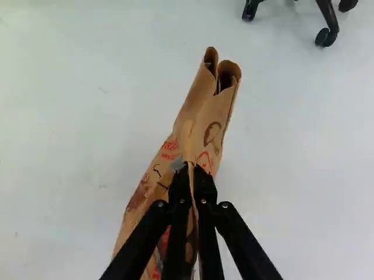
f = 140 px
> please estimate depth for the spot at <238, 129>
[millimetres]
It's roughly 540 millimeters from the lens.
> Estimate how far from the lens the floor near <69, 105> is. [millimetres]
I'd say 553 millimeters.
> is the camera less than 1000 millimeters away from the spot at <281, 178>
True or false?
true
> Would you say the spot at <222, 51> sits under 400 millimeters away from the camera? True or false?
false
> Depth of the spot at <236, 205> from the viewer in millimetres?
Roughly 475 millimeters.
> Which has the larger distance to the camera, the spot at <116, 198> or the spot at <126, 97>?
The farther one is the spot at <126, 97>.
> How far away does the spot at <305, 204> sit from the point where this was shot in millimetres?
Looks like 481 millimeters.
